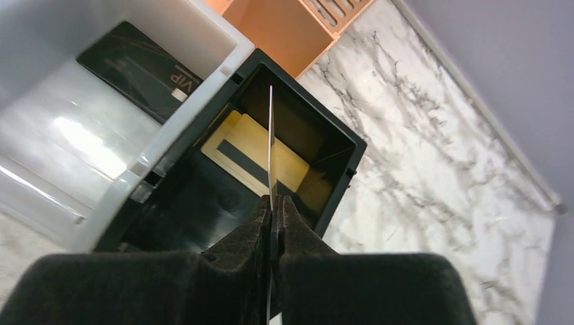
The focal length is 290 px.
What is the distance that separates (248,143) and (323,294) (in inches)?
9.99

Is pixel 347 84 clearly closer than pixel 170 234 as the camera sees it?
No

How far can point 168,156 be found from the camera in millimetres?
175

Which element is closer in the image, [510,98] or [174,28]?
[174,28]

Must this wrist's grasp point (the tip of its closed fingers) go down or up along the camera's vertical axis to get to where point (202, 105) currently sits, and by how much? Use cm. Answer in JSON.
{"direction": "up", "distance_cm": 5.7}

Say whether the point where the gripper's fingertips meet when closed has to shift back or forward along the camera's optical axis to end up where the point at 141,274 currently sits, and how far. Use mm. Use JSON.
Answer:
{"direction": "back", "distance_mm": 117}

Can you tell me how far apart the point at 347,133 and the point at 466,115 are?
331 millimetres

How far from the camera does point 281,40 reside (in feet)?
0.870

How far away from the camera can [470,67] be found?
0.481 meters

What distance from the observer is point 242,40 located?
216 mm

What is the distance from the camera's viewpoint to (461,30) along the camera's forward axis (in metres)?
0.452

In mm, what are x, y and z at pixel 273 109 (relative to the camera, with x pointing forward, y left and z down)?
(254, 13, -48)

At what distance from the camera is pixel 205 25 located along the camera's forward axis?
21.7 centimetres

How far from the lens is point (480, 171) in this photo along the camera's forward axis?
1.468ft

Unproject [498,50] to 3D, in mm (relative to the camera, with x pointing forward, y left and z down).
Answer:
(441, -318, -174)

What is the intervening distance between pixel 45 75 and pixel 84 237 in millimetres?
134

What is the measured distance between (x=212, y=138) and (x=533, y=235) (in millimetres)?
529

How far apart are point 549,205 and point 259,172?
0.552m

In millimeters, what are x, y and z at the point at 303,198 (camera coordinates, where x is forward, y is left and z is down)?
(262, -13, 30)

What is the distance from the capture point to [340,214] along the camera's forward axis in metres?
0.313

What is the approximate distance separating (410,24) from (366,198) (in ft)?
0.999

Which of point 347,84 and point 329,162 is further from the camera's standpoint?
point 347,84

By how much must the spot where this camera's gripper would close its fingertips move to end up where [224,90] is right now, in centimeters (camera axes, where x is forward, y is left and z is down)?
(5.2, 3.8, -6.9)

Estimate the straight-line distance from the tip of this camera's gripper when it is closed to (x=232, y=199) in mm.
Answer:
121

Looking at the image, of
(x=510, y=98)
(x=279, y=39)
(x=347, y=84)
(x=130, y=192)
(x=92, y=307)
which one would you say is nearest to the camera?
(x=92, y=307)

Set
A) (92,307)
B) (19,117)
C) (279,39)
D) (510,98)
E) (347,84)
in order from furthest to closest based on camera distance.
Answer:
(510,98)
(347,84)
(279,39)
(19,117)
(92,307)

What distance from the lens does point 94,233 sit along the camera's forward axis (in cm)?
17.3
